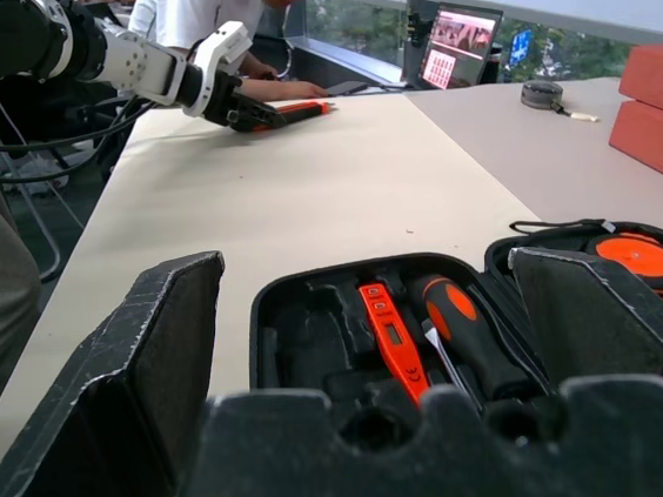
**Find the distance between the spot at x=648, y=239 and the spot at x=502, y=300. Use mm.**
Somewhere around 129 mm.

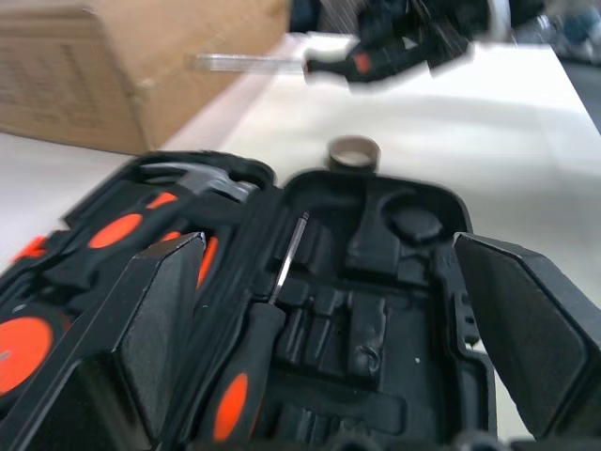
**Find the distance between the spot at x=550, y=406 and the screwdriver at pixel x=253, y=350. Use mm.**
Somewhere around 155 mm.

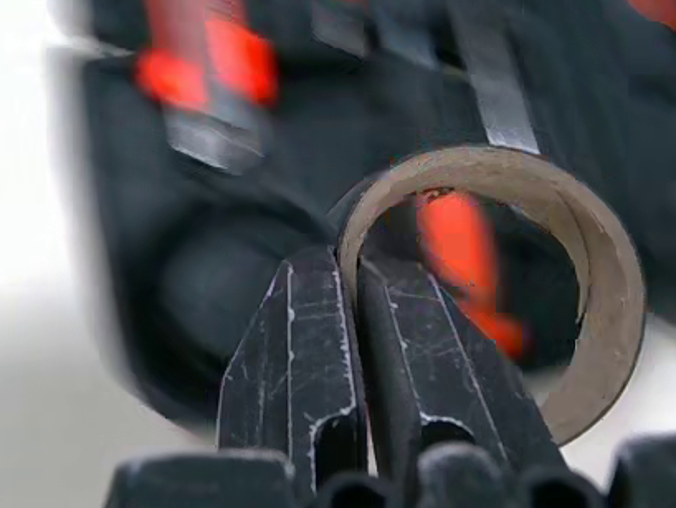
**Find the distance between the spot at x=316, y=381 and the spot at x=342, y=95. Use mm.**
Somewhere around 141 mm.

